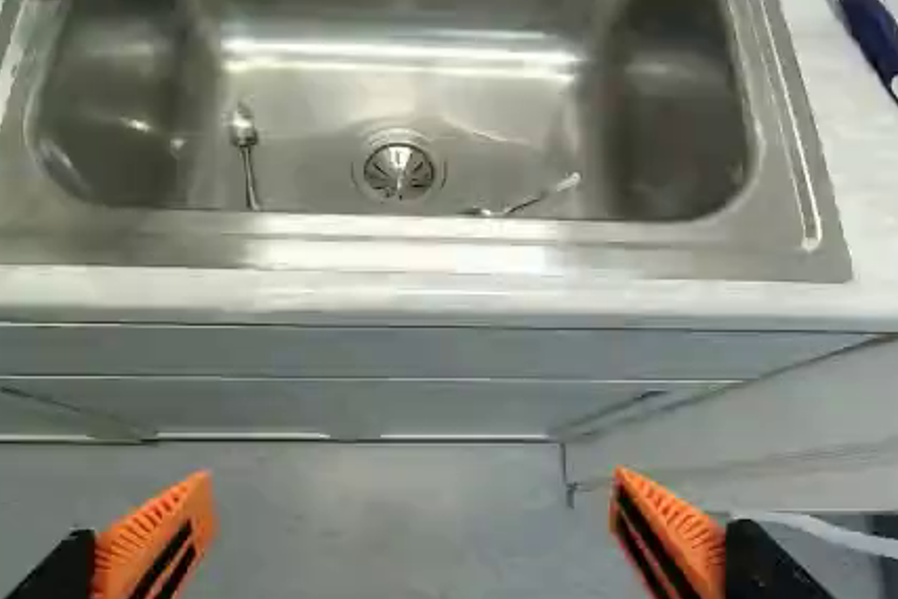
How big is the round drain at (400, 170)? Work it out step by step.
Physical span ≈ 9.4 cm
Edges: (360, 170), (438, 170)
Span in the image = 438 − 360 = 78 px
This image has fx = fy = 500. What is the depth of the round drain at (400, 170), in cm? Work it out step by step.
Depth = focal length × physical span ÷ span in the image = 500 × 9.4 ÷ 78 = 60.3 cm
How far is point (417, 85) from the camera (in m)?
0.63
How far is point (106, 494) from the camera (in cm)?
114.0
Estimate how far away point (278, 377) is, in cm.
49.4
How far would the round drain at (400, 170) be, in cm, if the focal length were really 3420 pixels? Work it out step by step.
Depth = focal length × physical span ÷ span in the image = 3420 × 9.4 ÷ 78 = 412.2 cm
